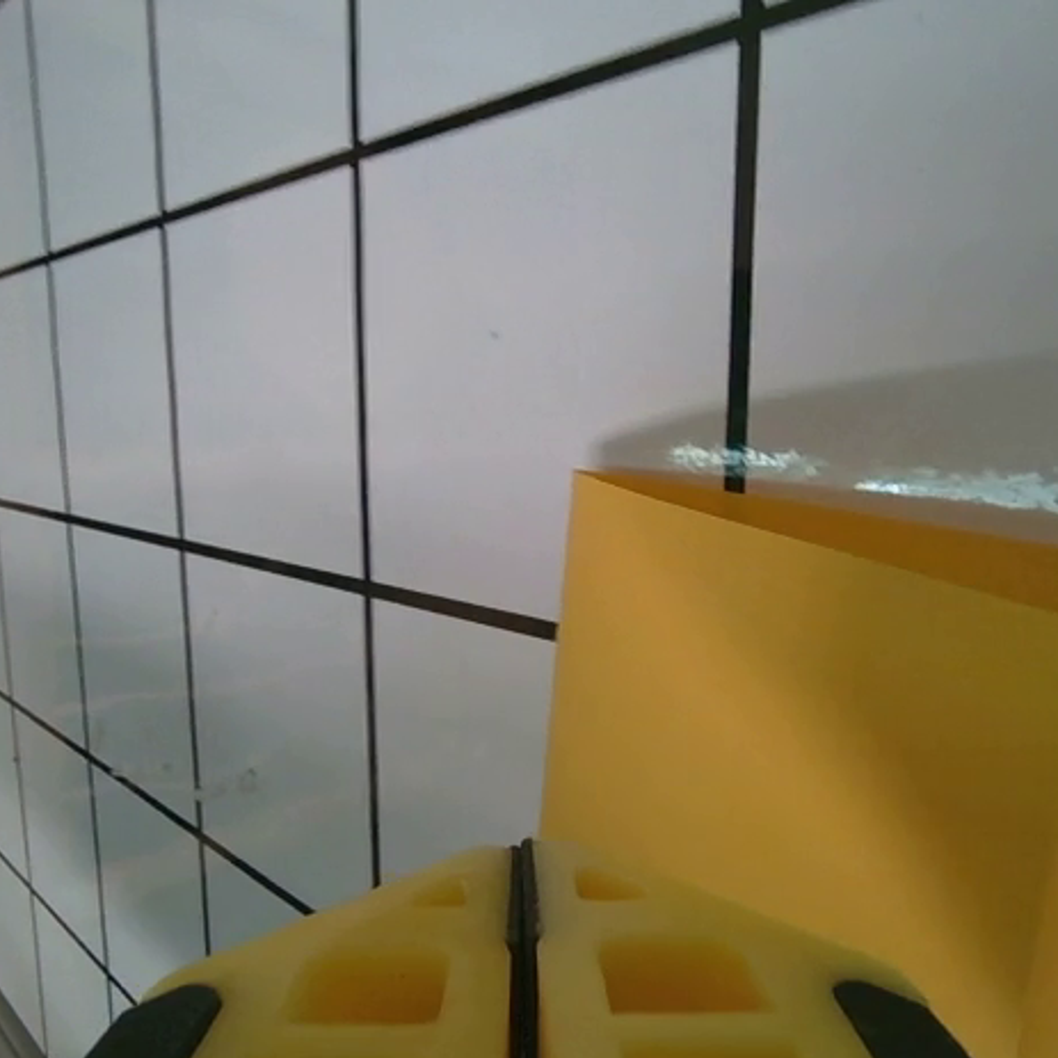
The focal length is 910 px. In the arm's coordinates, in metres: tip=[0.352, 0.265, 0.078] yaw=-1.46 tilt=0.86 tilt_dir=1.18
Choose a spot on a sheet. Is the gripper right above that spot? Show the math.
Sheet: at (826, 755)
Going straight down, the gripper lands at: (806, 759)
Gap right in the picture ≈ 0.003 m
Gap up in the picture ≈ 0.002 m
Picture right, in the arm's axes = (cos(yaw), sin(yaw)) = (cos(-1.46), sin(-1.46)) = (0.111, -0.994)
Picture up, in the arm's axes = (-sin(yaw), cos(yaw)) = (0.994, 0.111)
Move = gap right * picture right + gap up * picture up = 0.003 * (0.111, -0.994) + 0.002 * (0.994, 0.111) = (0.002, -0.003) m
New position = tip + move = (0.352, 0.265) + (0.002, -0.003) = (0.354, 0.262) m
Length of the move = sqrt(0.002^2 + (-0.003)^2) = 0.004 m
Lined up (within 0.02 m)? 0.004 < 0.02, so yes
